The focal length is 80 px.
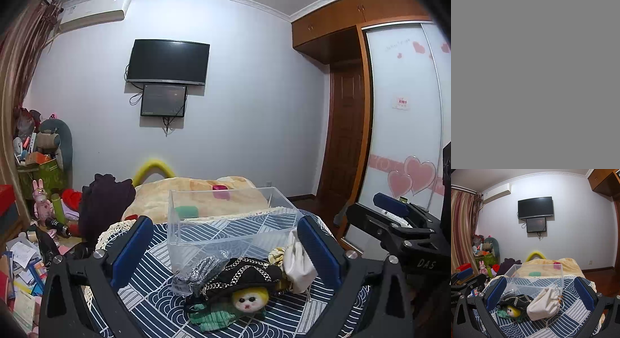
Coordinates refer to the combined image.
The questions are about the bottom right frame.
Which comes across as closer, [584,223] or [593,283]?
[593,283]

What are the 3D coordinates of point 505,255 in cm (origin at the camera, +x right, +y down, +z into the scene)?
(-74.4, 4.0, 186.5)

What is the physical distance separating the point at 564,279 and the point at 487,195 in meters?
2.459

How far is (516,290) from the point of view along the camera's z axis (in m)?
0.280

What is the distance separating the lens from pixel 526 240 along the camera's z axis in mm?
1693

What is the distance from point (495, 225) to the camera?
5.657ft

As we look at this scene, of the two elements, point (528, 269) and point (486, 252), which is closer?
point (528, 269)

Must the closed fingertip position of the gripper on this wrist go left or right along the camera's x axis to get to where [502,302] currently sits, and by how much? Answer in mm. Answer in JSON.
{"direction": "left", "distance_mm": 115}

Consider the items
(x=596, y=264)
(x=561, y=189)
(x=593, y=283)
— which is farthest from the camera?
(x=596, y=264)

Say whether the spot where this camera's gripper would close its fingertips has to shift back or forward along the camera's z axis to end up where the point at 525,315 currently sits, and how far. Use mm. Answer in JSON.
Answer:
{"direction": "forward", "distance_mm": 72}

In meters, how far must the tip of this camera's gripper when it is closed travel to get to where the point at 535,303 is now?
0.105

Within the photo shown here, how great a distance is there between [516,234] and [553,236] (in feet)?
2.617

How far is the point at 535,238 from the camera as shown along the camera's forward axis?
1660 millimetres

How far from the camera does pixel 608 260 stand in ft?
4.770

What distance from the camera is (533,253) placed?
171.6 centimetres

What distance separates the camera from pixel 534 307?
168 mm

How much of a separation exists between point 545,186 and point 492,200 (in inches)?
54.17

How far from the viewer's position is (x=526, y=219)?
4.987 feet

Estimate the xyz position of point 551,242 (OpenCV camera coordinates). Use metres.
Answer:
(0.320, -0.235, 1.622)

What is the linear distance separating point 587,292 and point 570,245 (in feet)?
5.437

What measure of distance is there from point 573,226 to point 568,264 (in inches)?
39.31

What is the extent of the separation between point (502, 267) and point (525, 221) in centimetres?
111.3

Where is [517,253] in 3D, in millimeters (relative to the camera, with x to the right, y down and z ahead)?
(-410, -5, 1802)

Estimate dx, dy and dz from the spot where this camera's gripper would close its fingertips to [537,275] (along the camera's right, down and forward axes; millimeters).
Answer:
(4, 79, 288)

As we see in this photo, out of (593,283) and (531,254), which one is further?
(531,254)

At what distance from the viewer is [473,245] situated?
1615mm

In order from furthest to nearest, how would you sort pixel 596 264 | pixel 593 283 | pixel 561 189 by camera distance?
1. pixel 596 264
2. pixel 561 189
3. pixel 593 283
